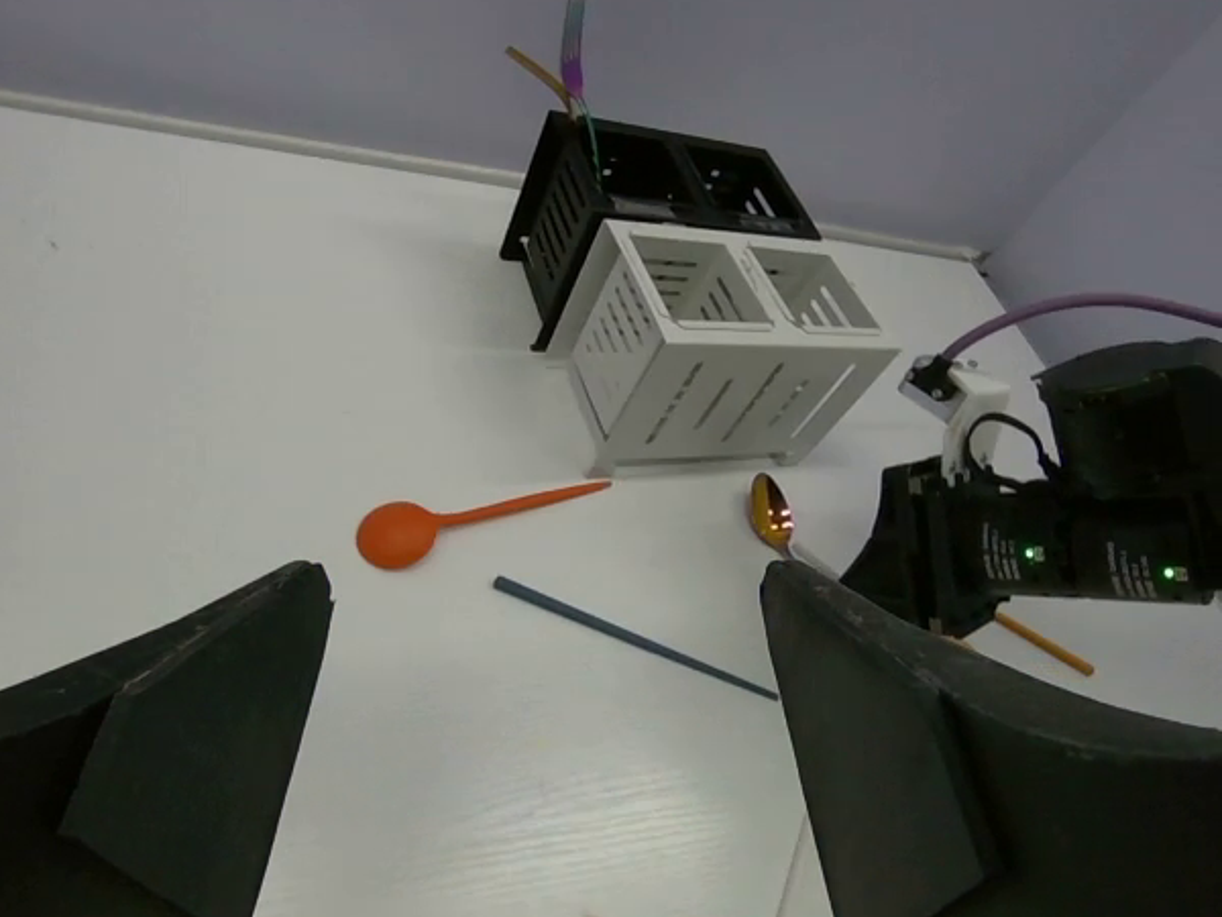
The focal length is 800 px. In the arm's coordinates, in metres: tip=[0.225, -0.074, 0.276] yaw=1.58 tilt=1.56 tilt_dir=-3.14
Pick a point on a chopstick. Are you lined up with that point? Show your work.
Chopstick: pixel (504, 585)
Spot straight below the gripper: (362, 883)
Gap right in the image ≈ 0.055 m
Gap up in the image ≈ 0.161 m
Image right, in the arm's axes = (cos(yaw), sin(yaw)) = (cos(1.58), sin(1.58)) = (-0.009, 1.000)
Image up, in the arm's axes = (-sin(yaw), cos(yaw)) = (-1.000, -0.009)
Move = gap right * image right + gap up * image up = 0.055 * (-0.009, 1.000) + 0.161 * (-1.000, -0.009) = (-0.161, 0.054) m
Target = tip + move = (0.225, -0.074) + (-0.161, 0.054) = (0.064, -0.020) m
Distance to move = sqrt((-0.161)^2 + 0.054^2) = 0.170 m
Lined up (within 0.02 m)? 0.170 >= 0.02, so no
